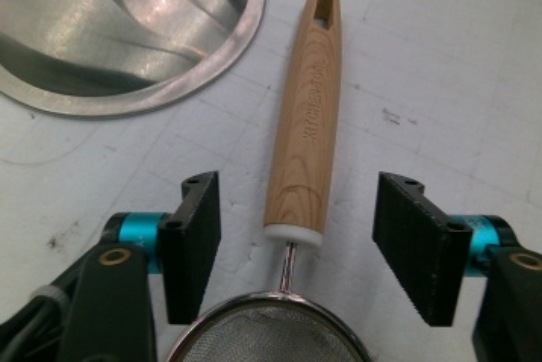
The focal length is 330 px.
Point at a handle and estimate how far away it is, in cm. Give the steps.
Position in the image: (305, 138)
Edge pixels: (280, 116), (337, 123)
Span in pixels = √((337 - 280)² + (123 - 116)²) = 57 px
Physical span ≈ 2.2 cm
Depth = focal length · physical span / span in pixels = 330 · 2.2 / 57 = 12.7 cm
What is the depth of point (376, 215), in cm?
9.6
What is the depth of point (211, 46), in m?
0.15
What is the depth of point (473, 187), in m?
0.14
